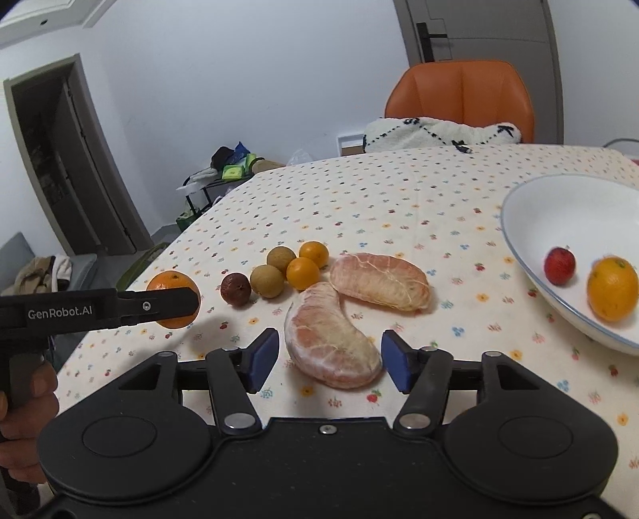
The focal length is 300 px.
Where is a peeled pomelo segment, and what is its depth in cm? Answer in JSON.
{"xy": [327, 348], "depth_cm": 14.4}
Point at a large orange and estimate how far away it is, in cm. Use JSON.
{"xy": [169, 278], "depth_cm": 18.3}
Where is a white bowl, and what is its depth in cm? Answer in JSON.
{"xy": [582, 220], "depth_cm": 18.9}
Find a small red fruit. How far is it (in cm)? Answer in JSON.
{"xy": [560, 264], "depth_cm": 14.7}
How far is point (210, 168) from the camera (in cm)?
185.9
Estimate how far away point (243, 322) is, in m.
0.218
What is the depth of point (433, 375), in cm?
7.8
